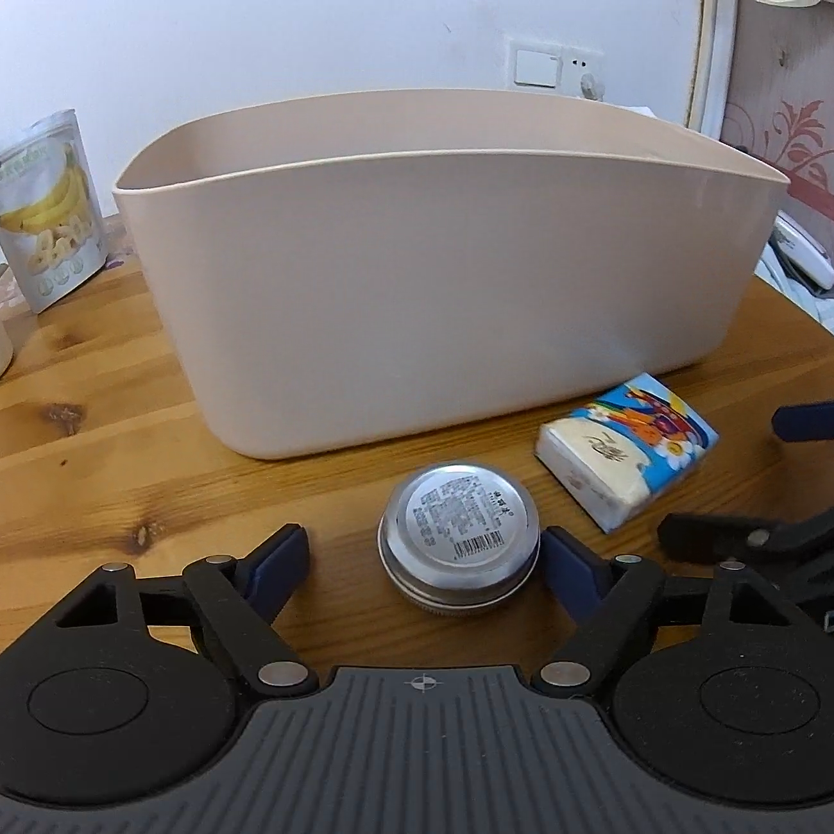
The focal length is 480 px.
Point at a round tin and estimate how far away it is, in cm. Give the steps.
Position in the image: (459, 531)
Opposite edges: (378, 538), (538, 538)
Apparent size = 538 - 378 = 160 px
Actual size: about 4.6 cm
Distance = focal length * actual size / apparent size = 480 * 4.6 / 160 = 13.8 cm
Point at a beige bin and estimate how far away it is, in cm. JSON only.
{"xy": [360, 267], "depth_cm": 12.2}
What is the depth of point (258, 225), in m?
0.11
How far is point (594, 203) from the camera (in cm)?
12.2
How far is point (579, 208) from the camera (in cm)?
12.2
